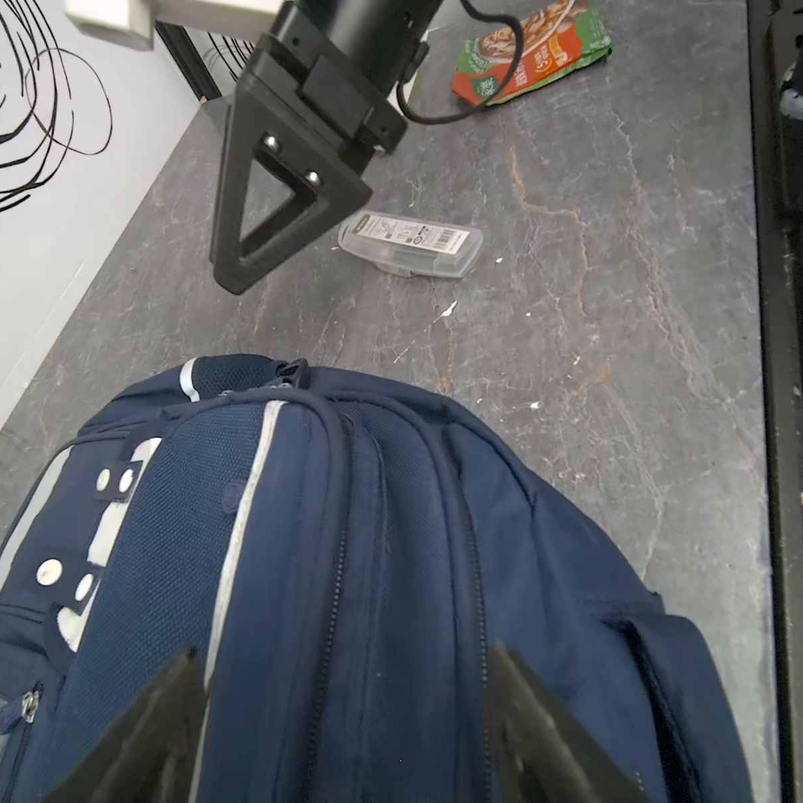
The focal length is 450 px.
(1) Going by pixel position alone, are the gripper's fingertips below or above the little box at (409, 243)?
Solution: below
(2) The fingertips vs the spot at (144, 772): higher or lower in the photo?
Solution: higher
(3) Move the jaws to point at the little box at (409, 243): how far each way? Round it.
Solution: 2 inches right and 1 inch up
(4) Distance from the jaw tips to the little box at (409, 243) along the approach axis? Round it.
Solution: 13 inches
